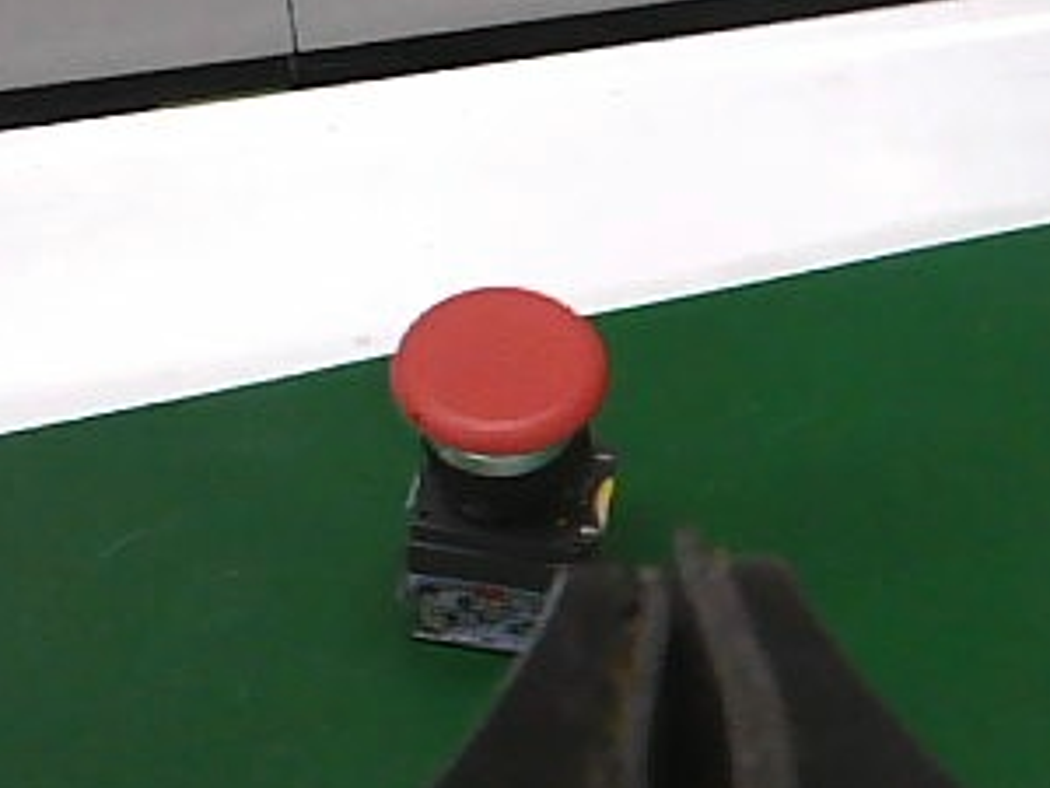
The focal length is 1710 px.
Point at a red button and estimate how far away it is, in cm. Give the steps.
Position in the image: (498, 369)
Edge pixels: (393, 371), (607, 371)
Size in pixels = 607 - 393 = 214 px
True size ≈ 3.8 cm
Depth = focal length · true size / size in pixels = 1710 · 3.8 / 214 = 30.4 cm
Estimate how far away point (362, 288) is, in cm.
50.8
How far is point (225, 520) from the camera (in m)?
0.366
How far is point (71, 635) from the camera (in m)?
0.345
